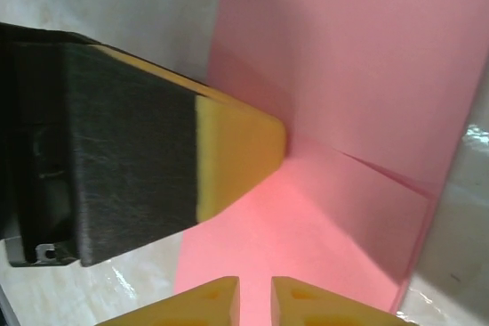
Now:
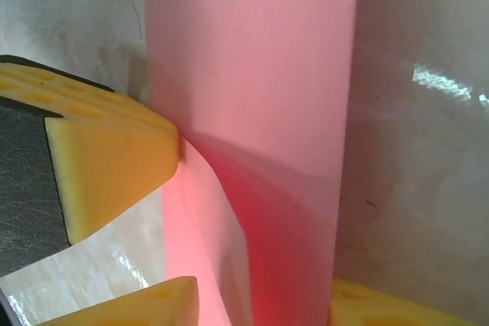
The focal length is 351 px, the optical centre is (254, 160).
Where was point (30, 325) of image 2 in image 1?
[29, 325]
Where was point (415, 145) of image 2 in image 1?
out of view
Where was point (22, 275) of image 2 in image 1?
[29, 275]
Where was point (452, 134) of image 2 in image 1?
out of view
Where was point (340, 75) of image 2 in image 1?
[444, 158]
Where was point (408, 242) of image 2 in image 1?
out of view
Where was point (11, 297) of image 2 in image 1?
[9, 293]
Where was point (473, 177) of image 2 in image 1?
out of view
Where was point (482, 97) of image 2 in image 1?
out of view
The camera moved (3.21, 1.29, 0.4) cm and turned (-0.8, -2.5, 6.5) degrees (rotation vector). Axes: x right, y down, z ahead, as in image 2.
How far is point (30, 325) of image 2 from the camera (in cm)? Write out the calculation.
In image 1: (29, 325)
Lens distortion: small
Corrected for the turn = (29, 325) rotated by (0.8, 2.5, -6.5) degrees = (70, 338)
Disparity in x = 70 - 30 = 40 px
Pixels from centre = 70 - 254 = -184 px
Depth = (focal length * move right - pixels from centre * move ahead) / disparity = (351 * 3.21 - (-184) * 0.4) / 40 = (1126.71 - (-73.6)) / 40 = 1200.31 / 40 = 30.0 cm
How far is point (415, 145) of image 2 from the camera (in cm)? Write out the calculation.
In image 1: out of view, so can't triangulate
Depth ≈ 7.8 cm
